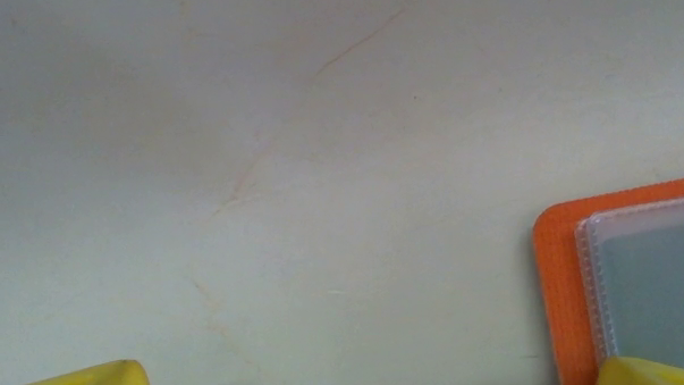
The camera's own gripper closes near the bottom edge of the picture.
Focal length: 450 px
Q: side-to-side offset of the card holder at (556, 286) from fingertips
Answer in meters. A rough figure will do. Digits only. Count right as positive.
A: +0.04
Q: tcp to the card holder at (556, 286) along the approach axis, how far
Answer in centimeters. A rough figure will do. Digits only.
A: 2
